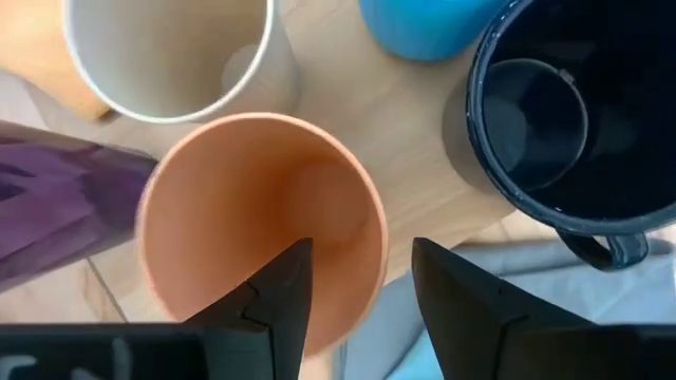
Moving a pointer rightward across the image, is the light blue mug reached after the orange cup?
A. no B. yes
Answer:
B. yes
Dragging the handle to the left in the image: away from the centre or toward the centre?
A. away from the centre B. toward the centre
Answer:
B. toward the centre
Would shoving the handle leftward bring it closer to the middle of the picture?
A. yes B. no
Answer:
A. yes
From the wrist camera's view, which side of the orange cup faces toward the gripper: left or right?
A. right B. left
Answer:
A. right
